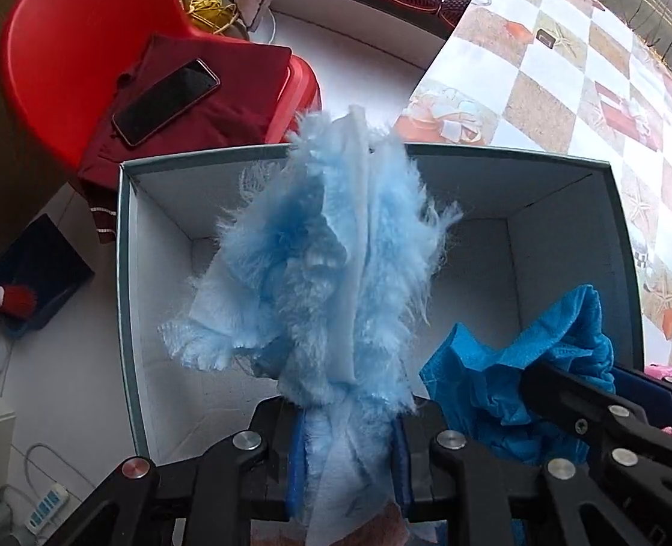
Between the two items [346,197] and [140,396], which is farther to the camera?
[140,396]

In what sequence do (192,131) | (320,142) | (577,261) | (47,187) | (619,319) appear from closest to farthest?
(320,142), (619,319), (577,261), (192,131), (47,187)

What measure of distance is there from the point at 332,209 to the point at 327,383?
4.2cm

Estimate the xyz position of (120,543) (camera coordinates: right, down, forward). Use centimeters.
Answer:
(-3.8, 4.6, 4.3)

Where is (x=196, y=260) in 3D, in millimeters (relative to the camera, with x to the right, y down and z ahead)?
(-78, -7, 196)

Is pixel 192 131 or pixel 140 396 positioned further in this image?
pixel 192 131

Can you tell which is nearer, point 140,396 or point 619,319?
point 140,396

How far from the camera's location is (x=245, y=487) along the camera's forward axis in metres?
0.067

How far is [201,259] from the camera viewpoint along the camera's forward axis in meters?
0.197

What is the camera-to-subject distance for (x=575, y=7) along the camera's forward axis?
11.04 inches

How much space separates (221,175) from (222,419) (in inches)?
5.10

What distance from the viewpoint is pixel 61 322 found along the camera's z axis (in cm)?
68.0

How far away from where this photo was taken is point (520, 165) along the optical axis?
0.454ft

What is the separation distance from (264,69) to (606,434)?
0.569 metres

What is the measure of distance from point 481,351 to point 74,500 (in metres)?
1.015

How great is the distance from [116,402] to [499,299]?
2.591ft

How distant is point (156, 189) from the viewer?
123mm

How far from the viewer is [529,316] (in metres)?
0.212

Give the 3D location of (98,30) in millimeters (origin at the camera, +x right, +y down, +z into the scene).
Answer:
(-335, -339, 353)

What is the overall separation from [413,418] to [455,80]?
249 millimetres

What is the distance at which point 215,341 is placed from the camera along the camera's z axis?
0.297 feet

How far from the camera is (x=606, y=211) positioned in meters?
0.140

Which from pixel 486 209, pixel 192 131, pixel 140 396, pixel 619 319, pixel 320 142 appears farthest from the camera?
pixel 192 131
